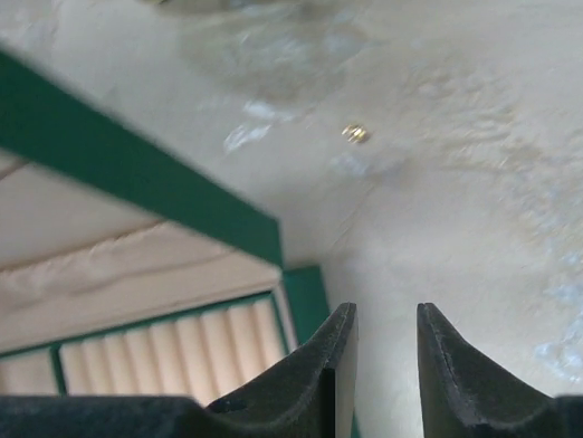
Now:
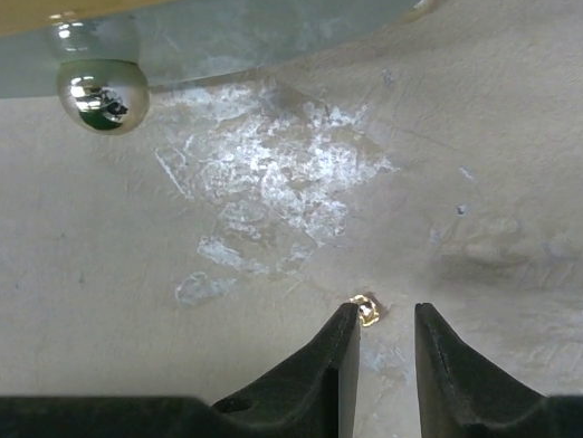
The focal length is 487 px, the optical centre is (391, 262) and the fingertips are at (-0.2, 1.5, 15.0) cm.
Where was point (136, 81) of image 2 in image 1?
out of view
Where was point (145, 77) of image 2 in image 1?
out of view
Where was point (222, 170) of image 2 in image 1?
[265, 55]
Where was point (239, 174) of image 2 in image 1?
[276, 57]
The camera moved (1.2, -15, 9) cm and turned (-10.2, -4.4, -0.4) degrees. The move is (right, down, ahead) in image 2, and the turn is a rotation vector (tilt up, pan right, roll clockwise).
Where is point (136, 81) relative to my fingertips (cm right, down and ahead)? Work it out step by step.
Match in image 1: out of view, so can't triangulate
Estimated depth ~ 13.3 cm
Right of the camera = (x - centre x) * depth / focal length = (136 - 391) * 13.3 / 487 = -7.0 cm
Down from the camera = (y - centre y) * depth / focal length = (81 - 262) * 13.3 / 487 = -4.9 cm
Offset = (right, down, depth) - fingertips = (-7.0, -4.9, 13.3) - (-0.2, 1.5, 15.0) = (-6.8, -6.4, -1.7) cm
Would closing now pinch that exact spot? no
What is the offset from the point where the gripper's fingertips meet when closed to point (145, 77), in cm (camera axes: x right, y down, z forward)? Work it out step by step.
Match in image 1: out of view, so can't triangulate
Estimated depth ~ 13.6 cm
Right of the camera = (x - centre x) * depth / focal length = (145 - 391) * 13.6 / 487 = -6.9 cm
Down from the camera = (y - centre y) * depth / focal length = (77 - 262) * 13.6 / 487 = -5.2 cm
Offset = (right, down, depth) - fingertips = (-6.9, -5.2, 13.6) - (-0.2, 1.5, 15.0) = (-6.7, -6.7, -1.4) cm
Would closing now pinch that exact spot? no
